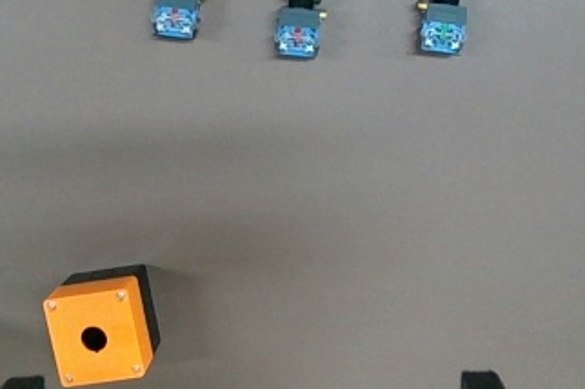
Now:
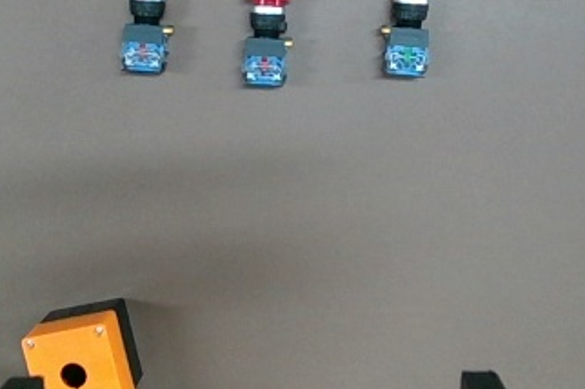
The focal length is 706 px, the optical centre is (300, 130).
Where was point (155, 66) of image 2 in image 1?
[186, 32]
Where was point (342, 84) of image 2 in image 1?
[375, 59]
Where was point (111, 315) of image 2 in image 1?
[133, 280]
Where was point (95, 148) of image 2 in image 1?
[122, 113]
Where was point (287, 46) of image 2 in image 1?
[322, 17]
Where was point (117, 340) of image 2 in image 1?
[137, 306]
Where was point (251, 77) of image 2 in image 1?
[284, 47]
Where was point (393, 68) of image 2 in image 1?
[428, 44]
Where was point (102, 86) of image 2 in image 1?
[132, 50]
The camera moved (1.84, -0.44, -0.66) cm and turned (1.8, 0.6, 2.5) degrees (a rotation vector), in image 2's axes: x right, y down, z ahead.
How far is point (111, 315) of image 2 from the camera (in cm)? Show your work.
Same point in image 1: (133, 280)
Lens distortion: small
With the camera's turn undone = (133, 280) rotated by (-1.8, -0.6, -2.5) degrees = (131, 311)
Parallax in x = 131 - 111 = 20 px
Pixels from centre = 131 - 300 = -169 px
Depth = (focal length * move right - pixels from centre * move ahead) / parallax = (706 * 1.84 - (-169) * (-0.66)) / 20 = (1299.04 - 111.54) / 20 = 1187.5 / 20 = 59.4 cm
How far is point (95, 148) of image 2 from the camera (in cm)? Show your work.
Same point in image 1: (122, 113)
Lens distortion: small
With the camera's turn undone = (122, 113) rotated by (-1.8, -0.6, -2.5) degrees = (114, 143)
Parallax in x = 114 - 95 = 19 px
Pixels from centre = 114 - 300 = -186 px
Depth = (focal length * move right - pixels from centre * move ahead) / parallax = (706 * 1.84 - (-186) * (-0.66)) / 19 = (1299.04 - 122.76) / 19 = 1176.28 / 19 = 61.9 cm
